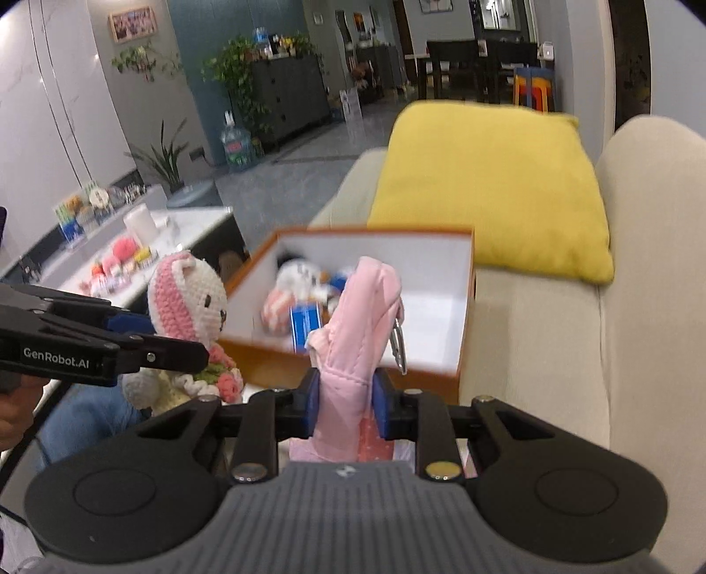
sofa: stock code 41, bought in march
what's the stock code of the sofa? it's 41.
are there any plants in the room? yes, there are a few green plants toward the back left.
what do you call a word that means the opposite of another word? it's called an antonym.
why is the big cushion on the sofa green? it's actually yellow, not green.
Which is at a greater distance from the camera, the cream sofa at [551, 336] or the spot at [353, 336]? the cream sofa
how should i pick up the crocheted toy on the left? hold it gently around the body so you don't snag or stretch the yarn.
